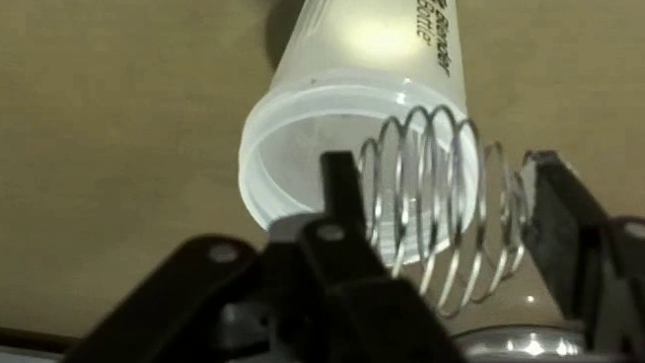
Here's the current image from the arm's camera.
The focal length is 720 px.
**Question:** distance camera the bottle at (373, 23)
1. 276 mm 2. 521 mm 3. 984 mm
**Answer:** 1. 276 mm

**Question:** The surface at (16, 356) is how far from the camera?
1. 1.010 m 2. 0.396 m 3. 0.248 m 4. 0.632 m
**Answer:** 4. 0.632 m

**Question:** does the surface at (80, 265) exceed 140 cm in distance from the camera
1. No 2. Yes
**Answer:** 1. No

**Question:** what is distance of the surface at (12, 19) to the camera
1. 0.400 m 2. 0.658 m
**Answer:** 1. 0.400 m

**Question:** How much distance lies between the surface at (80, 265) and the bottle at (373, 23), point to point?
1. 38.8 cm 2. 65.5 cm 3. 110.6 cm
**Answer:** 1. 38.8 cm

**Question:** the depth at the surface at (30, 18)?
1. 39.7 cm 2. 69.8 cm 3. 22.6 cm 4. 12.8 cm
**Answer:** 1. 39.7 cm

